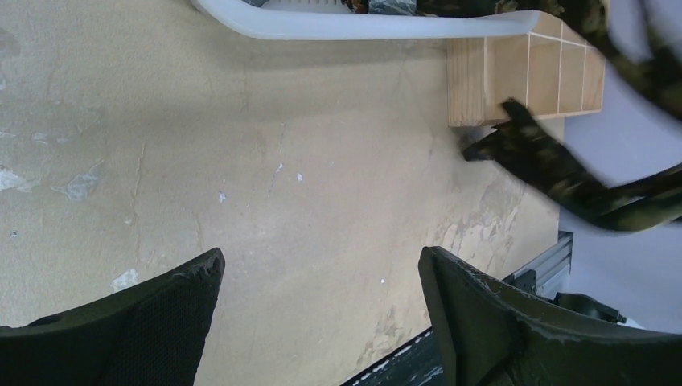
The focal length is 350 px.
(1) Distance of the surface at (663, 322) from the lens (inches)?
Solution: 26.4 inches
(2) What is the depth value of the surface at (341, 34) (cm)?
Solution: 18.8 centimetres
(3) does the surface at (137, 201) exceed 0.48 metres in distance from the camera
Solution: No
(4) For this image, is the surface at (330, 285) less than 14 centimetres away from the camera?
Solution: No
